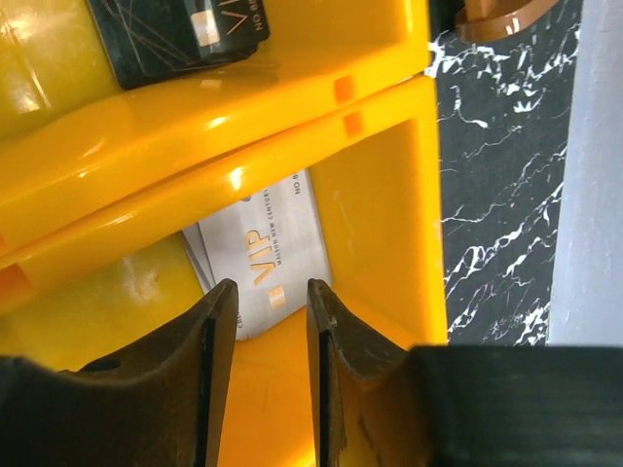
Q: If I'm looking through this camera, how far away is the spot at [264, 390]?
(1) 6.1cm
(2) 17.7cm
(3) 30.1cm
(4) 10.4cm
A: (2)
Q: Can you tell how far the spot at [159, 106] is from the camera?
(1) 3.5cm
(2) 6.2cm
(3) 10.8cm
(4) 2.0cm
A: (3)
Q: For this image, determine the depth of the spot at [583, 416].
(1) 5.9cm
(2) 3.1cm
A: (2)
